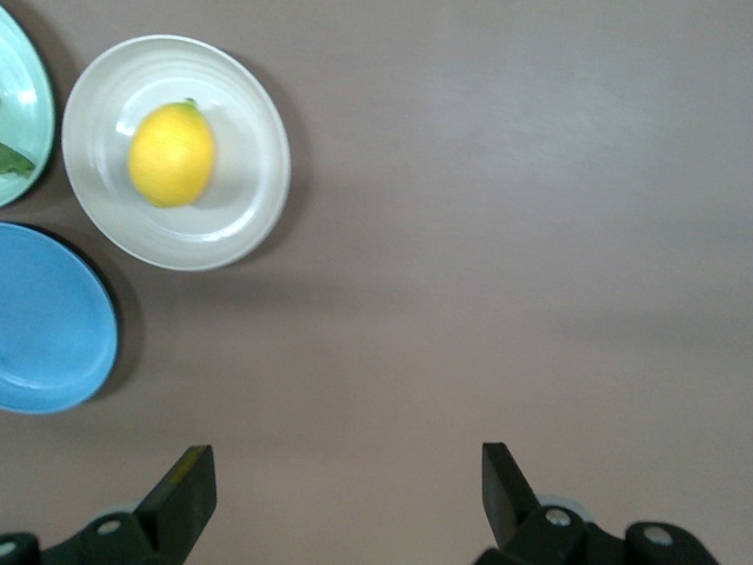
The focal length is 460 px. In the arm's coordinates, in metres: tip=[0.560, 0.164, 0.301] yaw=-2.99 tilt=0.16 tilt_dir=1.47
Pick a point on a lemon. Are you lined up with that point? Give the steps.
Lemon: at (173, 154)
Going straight down, the gripper lands at: (376, 273)
Error right in the image: about -0.150 m
Error up in the image: about 0.106 m
Image right, in the arm's axes = (cos(yaw), sin(yaw)) = (cos(-2.99), sin(-2.99)) = (-0.989, -0.151)
Image up, in the arm's axes = (-sin(yaw), cos(yaw)) = (0.151, -0.989)
Move = error right * image right + error up * image up = -0.150 * (-0.989, -0.151) + 0.106 * (0.151, -0.989) = (0.164, -0.082) m
Goal = tip + move = (0.560, 0.164) + (0.164, -0.082) = (0.724, 0.082) m
Distance to move = sqrt(0.164^2 + (-0.082)^2) = 0.183 m
Lined up (within 0.02 m)? 0.183 >= 0.02, so no
